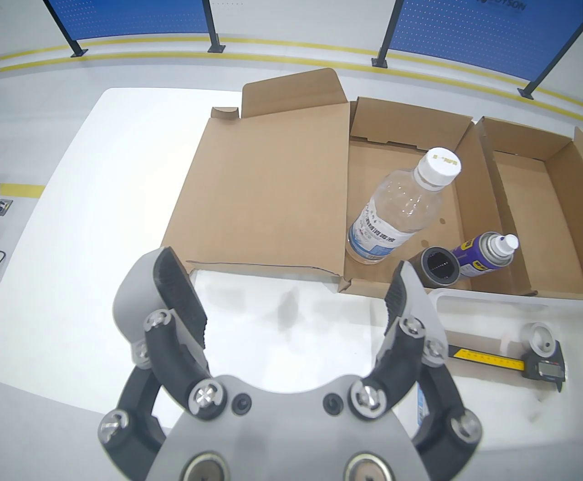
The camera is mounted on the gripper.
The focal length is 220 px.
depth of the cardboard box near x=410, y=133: 385 millimeters
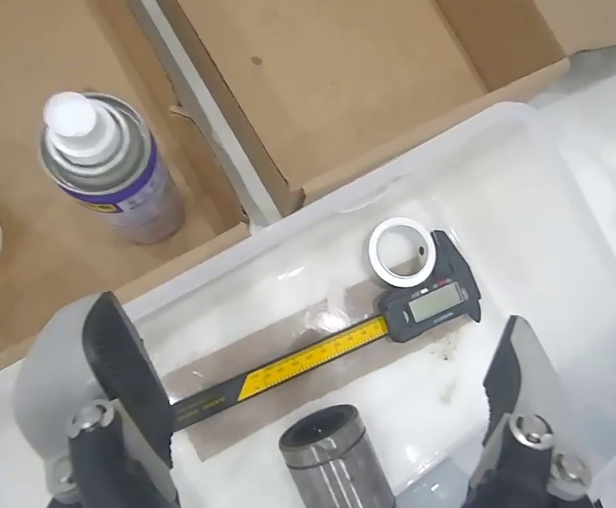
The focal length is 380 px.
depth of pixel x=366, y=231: 271 millimeters
